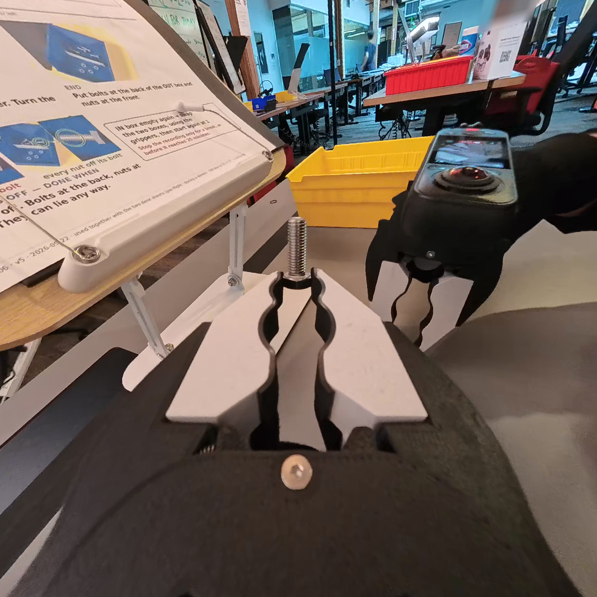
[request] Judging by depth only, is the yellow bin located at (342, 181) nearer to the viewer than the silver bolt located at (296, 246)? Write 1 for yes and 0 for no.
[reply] 0
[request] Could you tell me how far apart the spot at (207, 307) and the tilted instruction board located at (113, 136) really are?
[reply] 22.0 cm
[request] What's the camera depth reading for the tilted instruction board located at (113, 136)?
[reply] 19.2 cm
